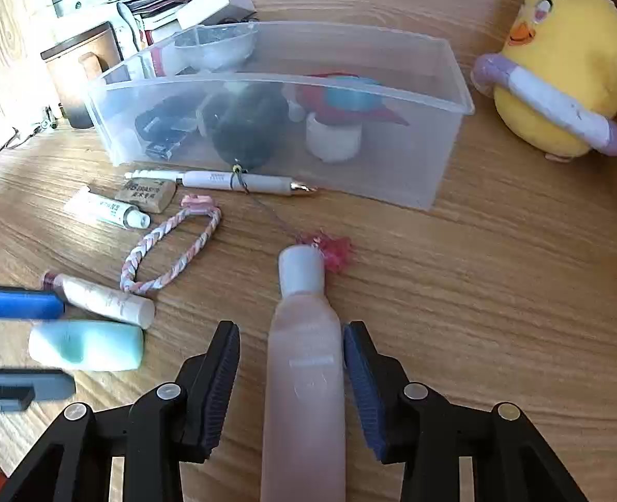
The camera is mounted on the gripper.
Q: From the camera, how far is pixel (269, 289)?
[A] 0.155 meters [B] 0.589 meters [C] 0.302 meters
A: A
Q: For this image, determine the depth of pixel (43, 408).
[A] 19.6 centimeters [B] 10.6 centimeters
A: B
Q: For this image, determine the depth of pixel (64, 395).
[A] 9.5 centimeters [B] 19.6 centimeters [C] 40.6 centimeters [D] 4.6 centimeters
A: A
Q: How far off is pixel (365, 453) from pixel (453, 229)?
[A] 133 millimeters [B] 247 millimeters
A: A
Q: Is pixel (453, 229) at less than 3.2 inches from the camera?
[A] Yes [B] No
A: B
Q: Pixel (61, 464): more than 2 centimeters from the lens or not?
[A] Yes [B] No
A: A
